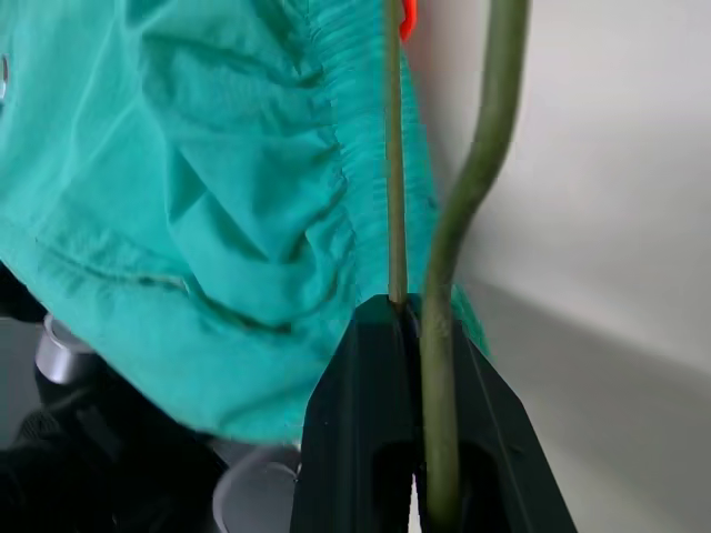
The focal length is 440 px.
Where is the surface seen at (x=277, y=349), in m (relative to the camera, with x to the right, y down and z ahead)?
(-0.020, 0.022, 0.117)

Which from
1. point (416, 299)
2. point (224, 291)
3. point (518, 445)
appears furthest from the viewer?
point (224, 291)

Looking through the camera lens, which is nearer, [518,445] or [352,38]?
[518,445]

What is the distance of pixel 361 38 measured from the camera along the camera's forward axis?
0.347ft

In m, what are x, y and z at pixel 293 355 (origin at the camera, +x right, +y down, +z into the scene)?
(-0.015, 0.023, 0.116)

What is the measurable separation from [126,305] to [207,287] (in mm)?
37

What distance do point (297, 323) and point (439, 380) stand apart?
0.189ft

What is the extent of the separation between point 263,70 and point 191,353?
0.080 metres

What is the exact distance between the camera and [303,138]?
4.41 inches

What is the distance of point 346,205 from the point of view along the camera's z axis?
0.366ft

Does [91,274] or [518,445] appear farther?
[91,274]

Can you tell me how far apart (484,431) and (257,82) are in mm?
95

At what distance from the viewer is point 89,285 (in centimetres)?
14.7

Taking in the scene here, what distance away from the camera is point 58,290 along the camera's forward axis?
0.506ft

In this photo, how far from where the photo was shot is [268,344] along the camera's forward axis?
11.8 cm

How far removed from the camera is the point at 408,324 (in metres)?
0.076

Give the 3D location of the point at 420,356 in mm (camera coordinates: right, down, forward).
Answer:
(11, 14, 71)

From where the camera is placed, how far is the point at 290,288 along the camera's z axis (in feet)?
0.371

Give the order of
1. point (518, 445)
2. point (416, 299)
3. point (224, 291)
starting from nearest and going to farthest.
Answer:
point (518, 445) < point (416, 299) < point (224, 291)

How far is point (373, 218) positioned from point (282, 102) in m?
0.038

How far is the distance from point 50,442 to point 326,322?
0.340m

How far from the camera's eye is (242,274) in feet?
0.375

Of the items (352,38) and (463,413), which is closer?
(463,413)
